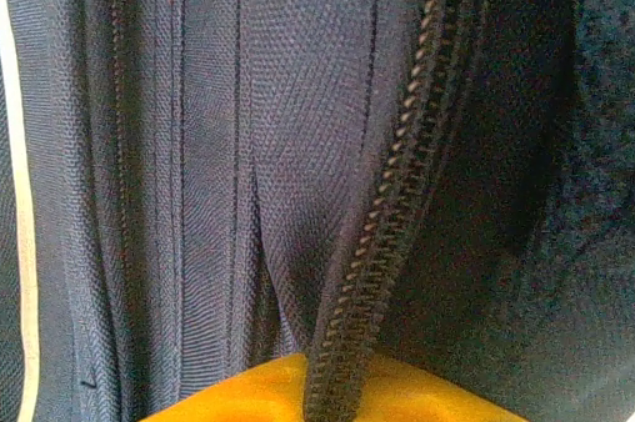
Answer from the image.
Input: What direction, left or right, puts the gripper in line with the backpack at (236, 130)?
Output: left
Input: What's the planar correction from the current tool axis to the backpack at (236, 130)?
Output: left by 1.7 centimeters / up by 4.2 centimeters
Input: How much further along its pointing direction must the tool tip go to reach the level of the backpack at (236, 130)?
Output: 2.0 centimeters
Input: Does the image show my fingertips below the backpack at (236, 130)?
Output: yes
